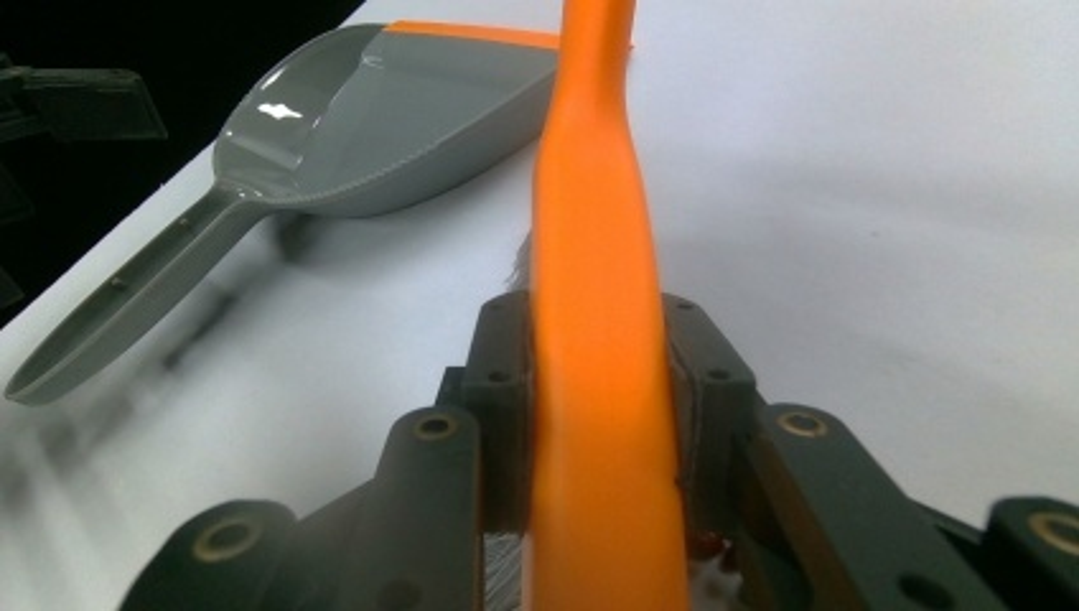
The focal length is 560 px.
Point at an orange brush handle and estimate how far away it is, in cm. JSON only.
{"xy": [604, 553], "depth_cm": 7.1}
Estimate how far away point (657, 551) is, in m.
0.071
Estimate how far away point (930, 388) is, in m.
0.119
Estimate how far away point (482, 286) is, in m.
0.190
